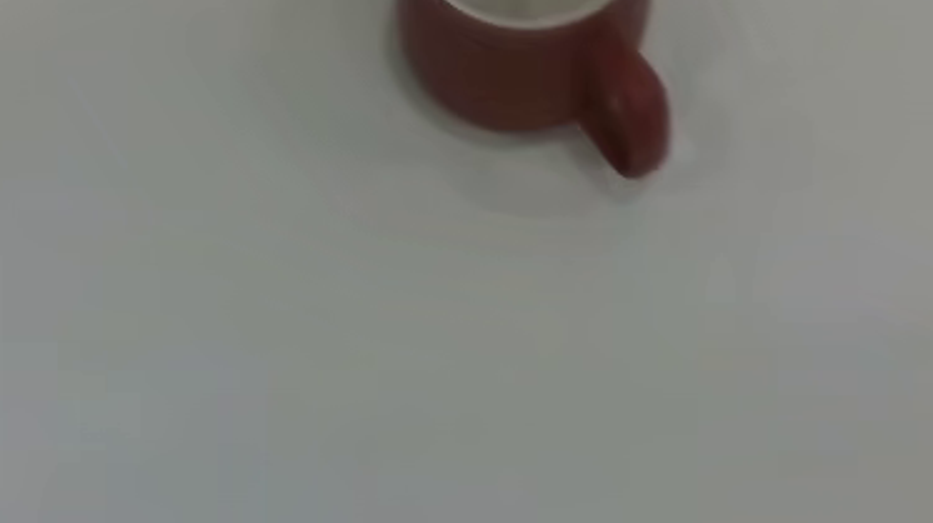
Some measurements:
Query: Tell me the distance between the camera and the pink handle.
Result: 20.6 inches
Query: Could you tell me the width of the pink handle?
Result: 1.2 inches
